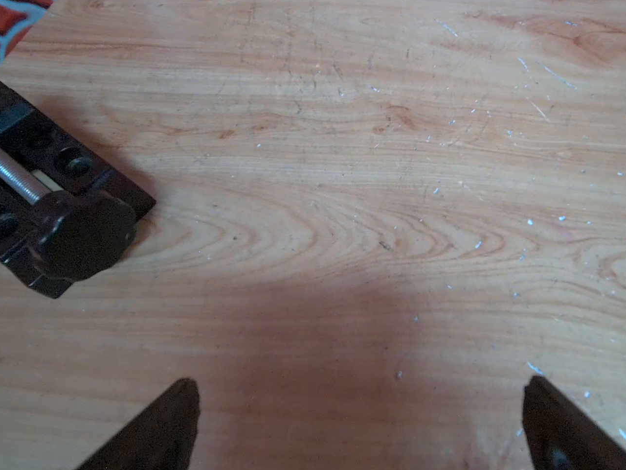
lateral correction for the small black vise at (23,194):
left
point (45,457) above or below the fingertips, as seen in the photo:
below
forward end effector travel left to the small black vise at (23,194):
8 cm
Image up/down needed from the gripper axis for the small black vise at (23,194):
up
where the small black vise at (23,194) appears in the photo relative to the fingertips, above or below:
above
